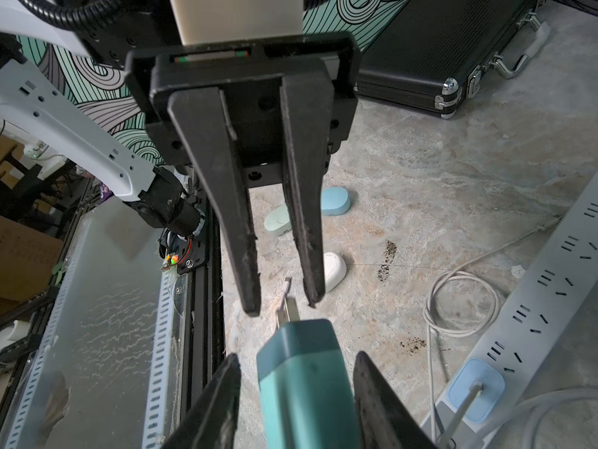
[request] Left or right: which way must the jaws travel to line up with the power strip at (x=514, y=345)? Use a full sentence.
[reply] With the gripper as reference, the power strip at (x=514, y=345) sits to the right.
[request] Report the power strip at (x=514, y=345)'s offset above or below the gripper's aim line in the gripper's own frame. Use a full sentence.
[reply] The gripper's vertical error to the power strip at (x=514, y=345), expressed in its own frame, is 11.5 centimetres down.
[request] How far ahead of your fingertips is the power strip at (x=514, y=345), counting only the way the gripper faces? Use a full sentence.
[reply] In the gripper's forward direction, the gap from the tips to the power strip at (x=514, y=345) measures 10.3 centimetres.
